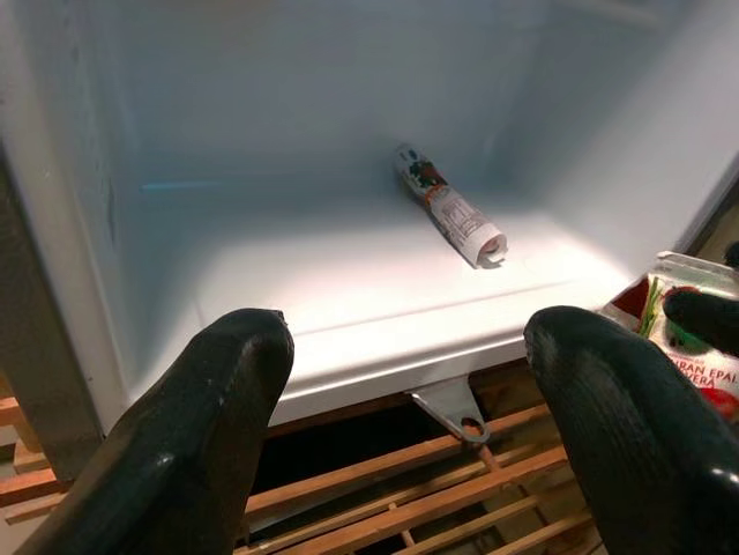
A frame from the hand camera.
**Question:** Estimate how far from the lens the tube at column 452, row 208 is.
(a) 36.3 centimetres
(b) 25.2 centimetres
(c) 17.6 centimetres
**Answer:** (a) 36.3 centimetres

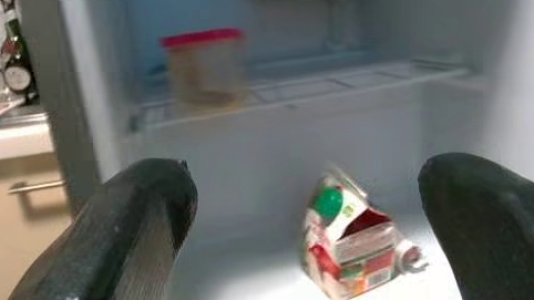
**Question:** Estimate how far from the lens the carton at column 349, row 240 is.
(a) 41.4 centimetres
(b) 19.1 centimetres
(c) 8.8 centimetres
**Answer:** (a) 41.4 centimetres

